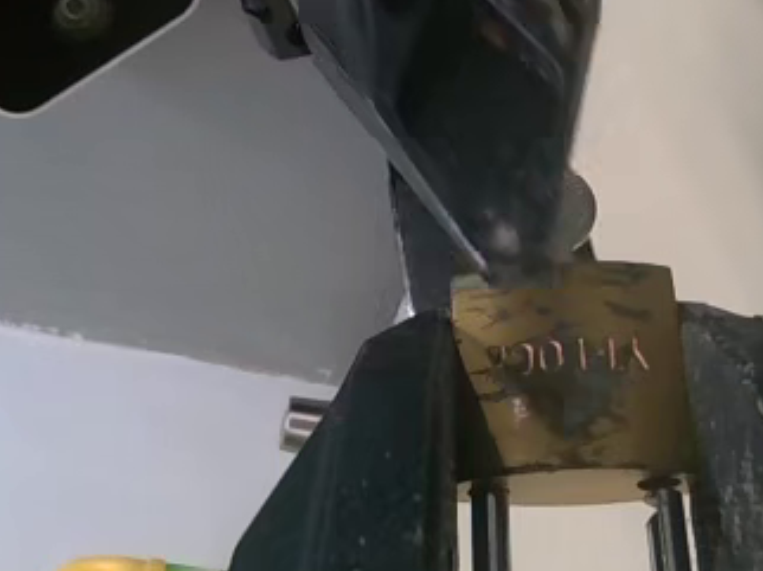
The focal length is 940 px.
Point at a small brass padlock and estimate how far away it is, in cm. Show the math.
Pixel: (574, 356)
Endpoints: (473, 513), (682, 506)
Apparent size = √((682 - 473)² + (513 - 506)²) = 209 px
Physical size ≈ 2.1 cm
Distance = focal length · physical size / apparent size = 940 · 2.1 / 209 = 9.4 cm
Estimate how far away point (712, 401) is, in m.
0.084
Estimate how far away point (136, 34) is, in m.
0.154
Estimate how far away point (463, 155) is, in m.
0.084
